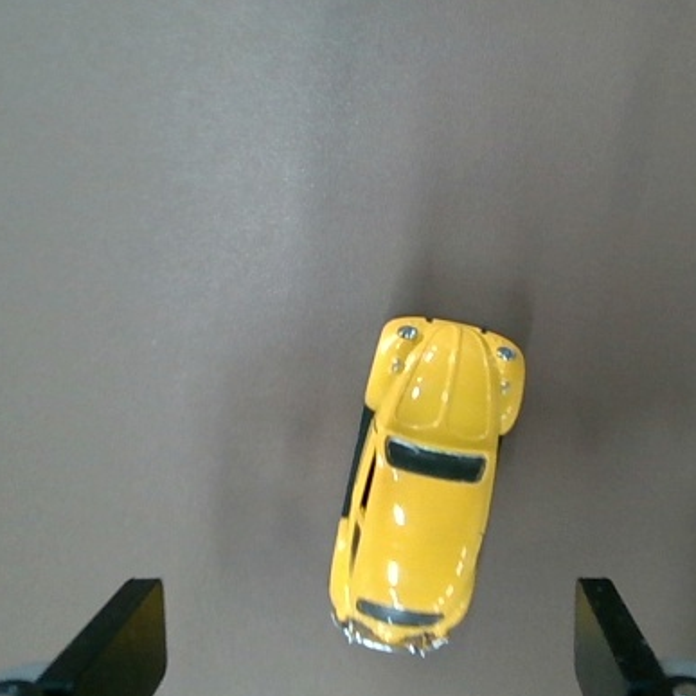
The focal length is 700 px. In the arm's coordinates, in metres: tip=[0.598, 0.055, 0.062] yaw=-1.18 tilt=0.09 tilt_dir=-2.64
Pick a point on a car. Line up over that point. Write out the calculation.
Car: at (425, 486)
Where the gripper would land: (378, 521)
Gap right in the image ≈ 0.014 m
Gap up in the image ≈ 0.010 m
Image right, in the arm's axes = (cos(yaw), sin(yaw)) = (cos(-1.18), sin(-1.18)) = (0.381, -0.925)
Image up, in the arm's axes = (-sin(yaw), cos(yaw)) = (0.925, 0.381)
Move = gap right * image right + gap up * image up = 0.014 * (0.381, -0.925) + 0.010 * (0.925, 0.381) = (0.015, -0.009) m
Goal = tip + move = (0.598, 0.055) + (0.015, -0.009) = (0.613, 0.046) m
Length of the move = sqrt(0.015^2 + (-0.009)^2) = 0.017 m
Lined up already (within 0.02 m)? 0.017 < 0.02, so yes
